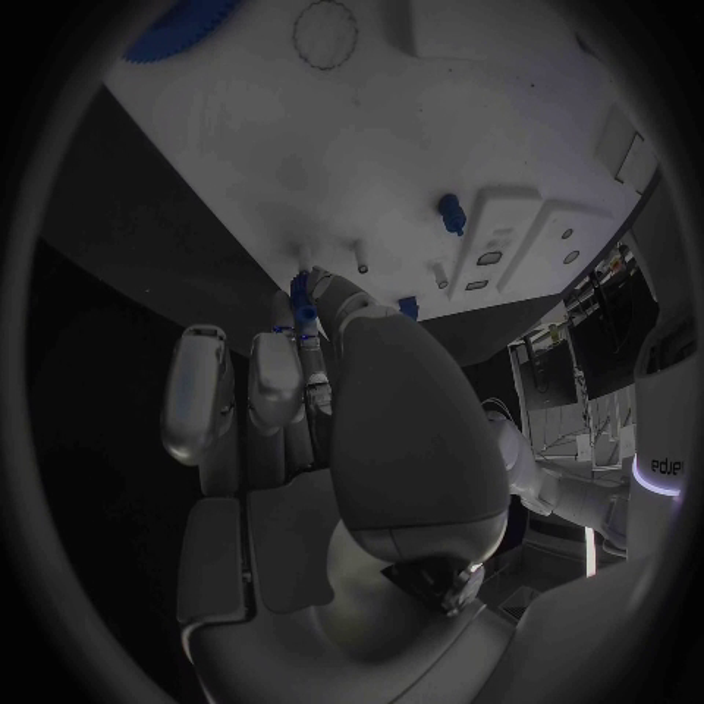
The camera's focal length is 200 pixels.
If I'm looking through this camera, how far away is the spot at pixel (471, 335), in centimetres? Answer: 33.9 cm
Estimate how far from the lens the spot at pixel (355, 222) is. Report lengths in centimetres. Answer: 11.6 cm
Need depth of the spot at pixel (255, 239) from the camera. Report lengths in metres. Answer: 0.116 m
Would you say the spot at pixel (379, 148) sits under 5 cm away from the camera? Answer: no
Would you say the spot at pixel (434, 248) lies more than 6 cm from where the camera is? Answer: yes
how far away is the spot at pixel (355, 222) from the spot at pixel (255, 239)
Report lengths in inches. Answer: 2.7 in
